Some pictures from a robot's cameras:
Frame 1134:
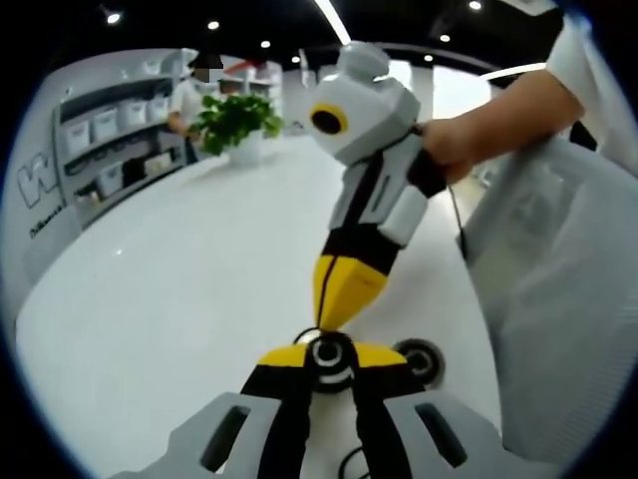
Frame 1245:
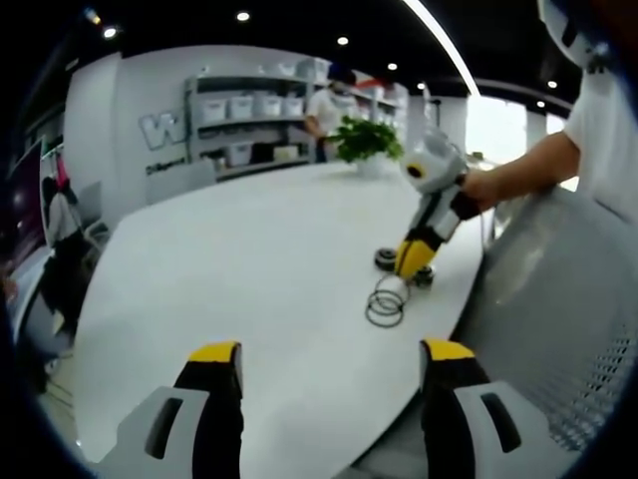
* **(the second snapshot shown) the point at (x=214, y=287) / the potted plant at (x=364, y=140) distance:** 0.852 m
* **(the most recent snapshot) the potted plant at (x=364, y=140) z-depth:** 0.853 m
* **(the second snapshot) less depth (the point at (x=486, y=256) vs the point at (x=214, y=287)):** the point at (x=214, y=287)
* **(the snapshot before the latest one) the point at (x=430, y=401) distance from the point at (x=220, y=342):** 0.158 m
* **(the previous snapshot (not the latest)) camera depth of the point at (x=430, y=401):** 0.048 m
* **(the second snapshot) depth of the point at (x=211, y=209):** 0.615 m
